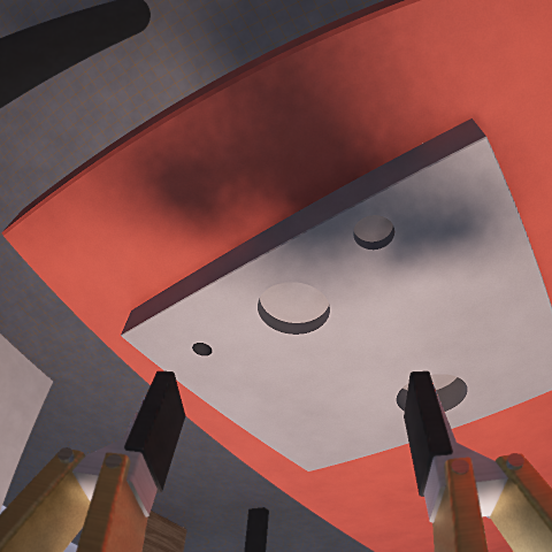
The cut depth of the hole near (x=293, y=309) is 0.8 cm.
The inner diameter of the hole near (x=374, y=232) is 1.8 cm.
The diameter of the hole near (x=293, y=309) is 3.6 cm.
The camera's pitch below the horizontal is 50°.
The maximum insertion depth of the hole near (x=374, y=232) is 0.6 cm.
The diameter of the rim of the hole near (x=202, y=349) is 1.2 cm.
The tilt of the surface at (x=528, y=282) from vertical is 90°.
